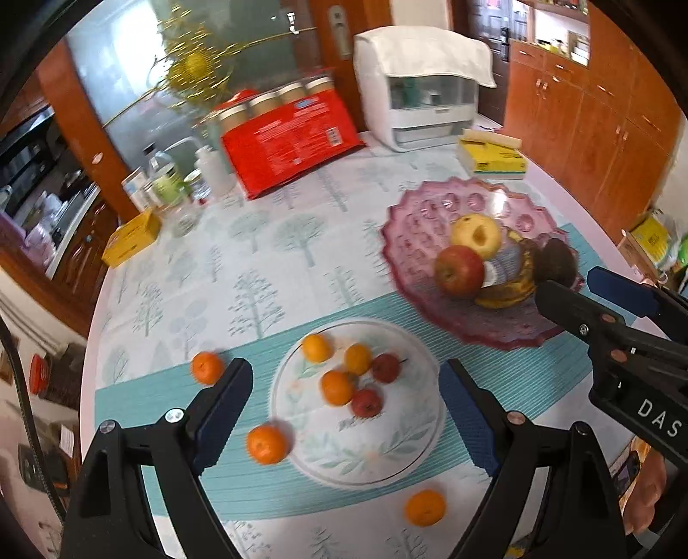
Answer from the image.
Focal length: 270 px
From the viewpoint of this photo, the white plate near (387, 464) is 23.1 centimeters away.
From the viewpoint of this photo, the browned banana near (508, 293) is 27.6 centimeters away.
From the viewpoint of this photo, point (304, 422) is 27.0 centimeters away.
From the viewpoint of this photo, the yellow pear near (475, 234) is 30.9 centimeters away.
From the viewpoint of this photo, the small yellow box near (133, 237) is 48.6 centimeters away.
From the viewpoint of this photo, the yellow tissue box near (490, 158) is 41.1 centimeters away.
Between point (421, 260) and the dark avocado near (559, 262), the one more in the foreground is the dark avocado near (559, 262).
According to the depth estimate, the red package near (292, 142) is 46.7 centimeters from the camera.
